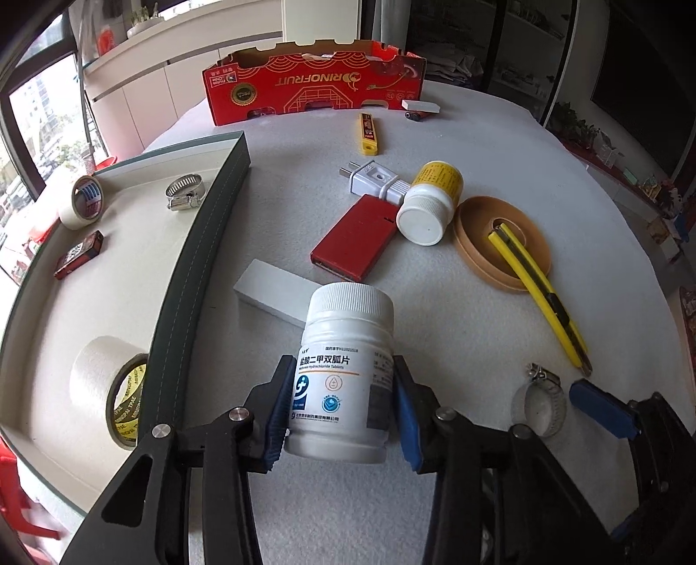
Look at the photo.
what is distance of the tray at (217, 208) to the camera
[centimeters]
Close to 16.0 cm.
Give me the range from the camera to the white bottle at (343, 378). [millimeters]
About 86 mm from the camera.
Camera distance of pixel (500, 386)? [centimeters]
Roughly 12.1 cm.
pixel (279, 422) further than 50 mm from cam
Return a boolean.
True
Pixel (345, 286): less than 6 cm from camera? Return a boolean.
False
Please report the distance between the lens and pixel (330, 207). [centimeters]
18.5 cm, roughly.
